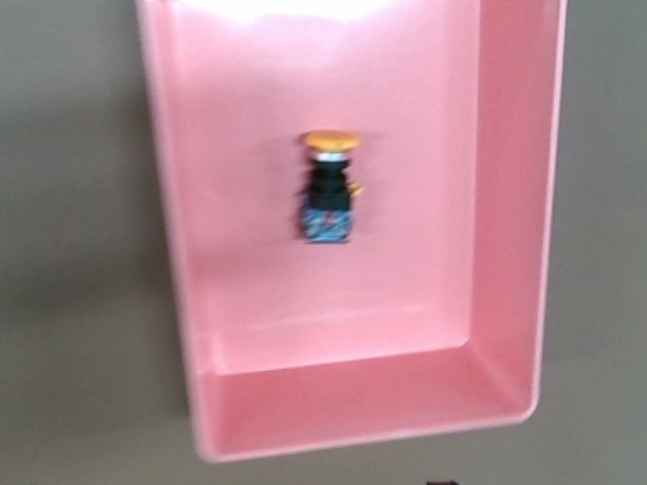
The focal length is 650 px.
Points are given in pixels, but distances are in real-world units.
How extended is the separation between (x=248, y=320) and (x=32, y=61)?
24.9cm

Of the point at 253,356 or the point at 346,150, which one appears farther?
the point at 253,356

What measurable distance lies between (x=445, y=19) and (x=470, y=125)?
0.080m

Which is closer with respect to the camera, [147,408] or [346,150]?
[346,150]

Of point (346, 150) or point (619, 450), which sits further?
point (619, 450)

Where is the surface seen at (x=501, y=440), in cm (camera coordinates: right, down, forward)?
(16.2, 18.2, 60.6)

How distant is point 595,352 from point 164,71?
437mm

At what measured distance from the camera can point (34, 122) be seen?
445 mm

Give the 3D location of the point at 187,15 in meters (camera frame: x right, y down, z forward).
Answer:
(-0.093, -0.155, 0.442)

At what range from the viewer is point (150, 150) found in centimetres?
46.7

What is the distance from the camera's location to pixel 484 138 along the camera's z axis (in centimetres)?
49.6

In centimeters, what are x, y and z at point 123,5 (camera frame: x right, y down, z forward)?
(-13.5, -16.0, 43.3)

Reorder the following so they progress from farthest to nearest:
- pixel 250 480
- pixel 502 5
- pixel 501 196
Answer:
pixel 250 480 → pixel 501 196 → pixel 502 5

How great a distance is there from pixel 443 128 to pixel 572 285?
18.2 cm

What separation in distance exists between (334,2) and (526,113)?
151 millimetres

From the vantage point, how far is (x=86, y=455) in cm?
53.7

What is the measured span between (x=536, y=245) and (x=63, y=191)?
0.336 meters

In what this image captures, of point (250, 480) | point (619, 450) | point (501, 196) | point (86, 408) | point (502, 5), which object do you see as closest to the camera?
point (502, 5)

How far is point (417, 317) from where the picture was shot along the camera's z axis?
1.797ft

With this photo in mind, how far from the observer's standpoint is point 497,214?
0.495m

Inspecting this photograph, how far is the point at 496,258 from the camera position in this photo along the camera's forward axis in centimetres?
50.2

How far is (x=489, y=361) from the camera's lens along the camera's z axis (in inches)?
20.79

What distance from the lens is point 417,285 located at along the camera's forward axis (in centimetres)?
53.9
